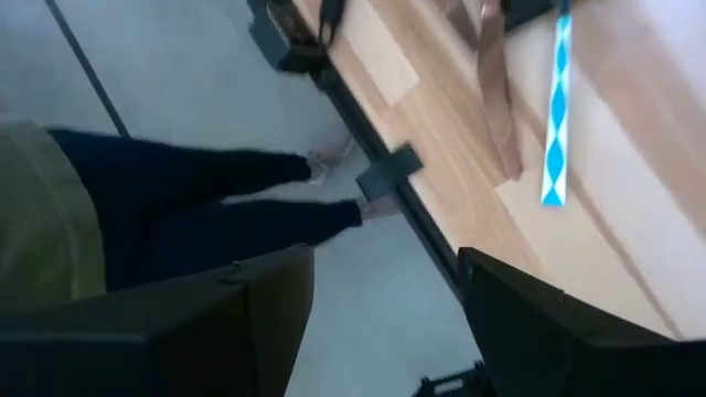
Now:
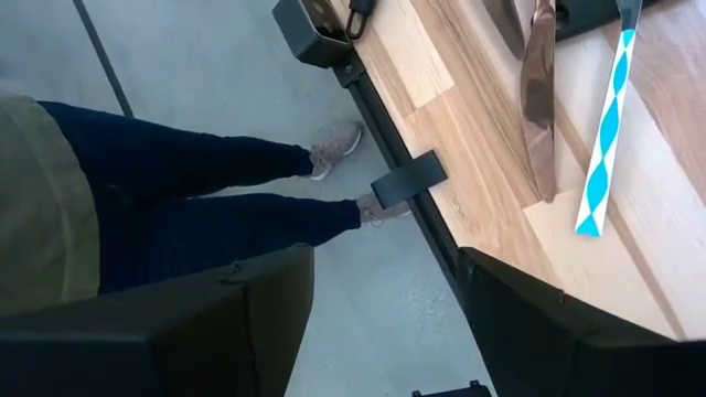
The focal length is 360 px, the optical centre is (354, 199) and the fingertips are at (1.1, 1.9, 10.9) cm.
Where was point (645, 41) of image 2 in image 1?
[582, 24]
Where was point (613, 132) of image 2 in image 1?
[562, 110]
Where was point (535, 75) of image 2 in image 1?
[489, 64]
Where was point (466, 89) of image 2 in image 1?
[430, 84]
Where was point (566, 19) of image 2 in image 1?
[510, 10]
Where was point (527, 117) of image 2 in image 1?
[487, 103]
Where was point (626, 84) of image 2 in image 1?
[568, 64]
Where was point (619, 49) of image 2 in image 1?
[558, 33]
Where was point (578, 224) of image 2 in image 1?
[543, 196]
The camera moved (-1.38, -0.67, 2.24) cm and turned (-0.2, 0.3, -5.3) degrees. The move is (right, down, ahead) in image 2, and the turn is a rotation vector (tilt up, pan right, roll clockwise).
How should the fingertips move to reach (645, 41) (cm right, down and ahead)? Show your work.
Same point in image 1: (582, 24)
Lens distortion: small
Corrected for the turn = (582, 24) rotated by (0.2, -0.3, 5.3) degrees = (595, 45)
Shift in x = 595 − 645 = -50 px
Pixels from centre = 595 − 354 = 241 px
Depth = (focal length × move right − pixels from centre × move ahead) ÷ shift = (360 × (-1.38) − 241 × 2.24) ÷ (-50) = (-496.8 − 539.84) ÷ (-50) = -1036.64 ÷ (-50) = 20.7 cm
Right of the camera ≈ 17.0 cm
Down from the camera ≈ -9.2 cm
From the fingertips = (right, down, depth) − fingertips = (17.0, -9.2, 20.7) − (1.1, 1.9, 10.9) = (15.9, -11.1, 9.8) cm
Would the fingertips close on that exact spot? no
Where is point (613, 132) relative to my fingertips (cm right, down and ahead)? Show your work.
Same point in image 1: (562, 110)
Lens distortion: small
Corrected for the turn = (562, 110) rotated by (0.2, -0.3, 5.3) degrees = (567, 128)
Shift in x = 567 − 613 = -46 px
Pixels from centre = 567 − 354 = 213 px
Depth = (focal length × move right − pixels from centre × move ahead) ÷ shift = (360 × (-1.38) − 213 × 2.24) ÷ (-46) = (-496.8 − 477.12) ÷ (-46) = -973.92 ÷ (-46) = 21.2 cm
Right of the camera ≈ 15.5 cm
Down from the camera ≈ -4.0 cm
From the fingertips = (right, down, depth) − fingertips = (15.5, -4.0, 21.2) − (1.1, 1.9, 10.9) = (14.4, -5.9, 10.3) cm
Would the fingertips close on that exact spot? no
